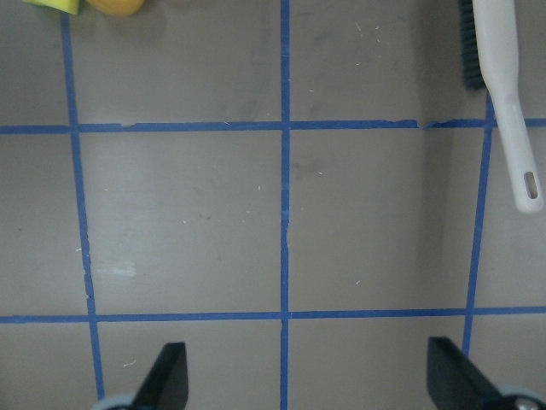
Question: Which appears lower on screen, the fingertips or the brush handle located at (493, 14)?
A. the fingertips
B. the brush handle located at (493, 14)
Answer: A.

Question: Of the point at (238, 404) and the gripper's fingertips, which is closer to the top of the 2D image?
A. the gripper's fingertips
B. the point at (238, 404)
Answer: A.

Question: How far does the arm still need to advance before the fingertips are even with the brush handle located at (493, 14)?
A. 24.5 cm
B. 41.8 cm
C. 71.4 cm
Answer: A.

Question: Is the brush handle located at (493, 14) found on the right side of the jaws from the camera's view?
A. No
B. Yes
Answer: B.

